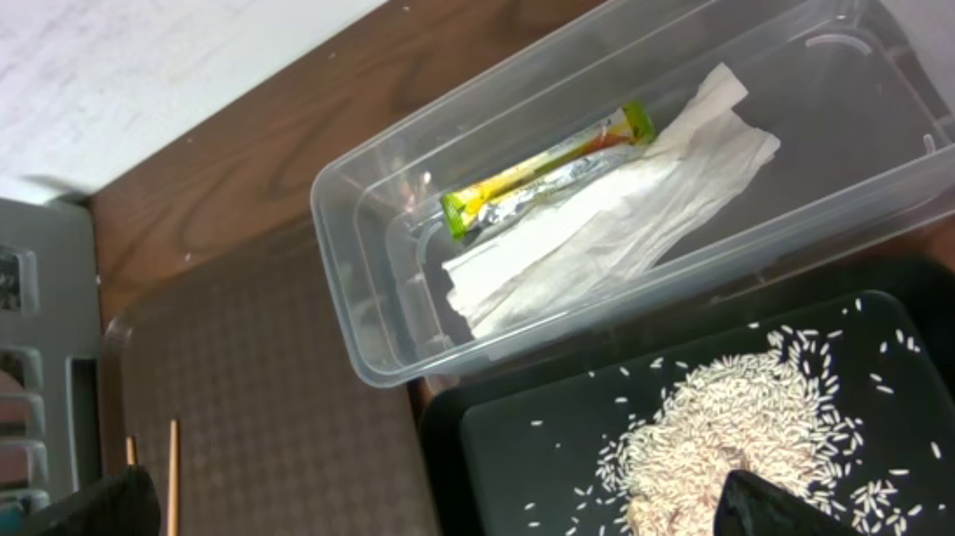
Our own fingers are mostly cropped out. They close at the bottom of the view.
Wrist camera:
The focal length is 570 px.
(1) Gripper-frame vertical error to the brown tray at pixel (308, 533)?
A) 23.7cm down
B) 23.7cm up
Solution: A) 23.7cm down
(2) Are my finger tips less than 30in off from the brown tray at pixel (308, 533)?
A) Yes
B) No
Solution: A) Yes
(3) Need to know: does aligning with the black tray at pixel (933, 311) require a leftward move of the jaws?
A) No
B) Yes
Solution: A) No
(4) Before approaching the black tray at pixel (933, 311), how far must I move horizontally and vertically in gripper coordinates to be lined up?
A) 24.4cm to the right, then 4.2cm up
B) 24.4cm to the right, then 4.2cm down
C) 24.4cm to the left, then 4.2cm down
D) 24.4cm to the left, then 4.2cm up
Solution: B) 24.4cm to the right, then 4.2cm down
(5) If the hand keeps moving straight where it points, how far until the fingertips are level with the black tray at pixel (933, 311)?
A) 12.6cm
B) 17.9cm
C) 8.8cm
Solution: B) 17.9cm
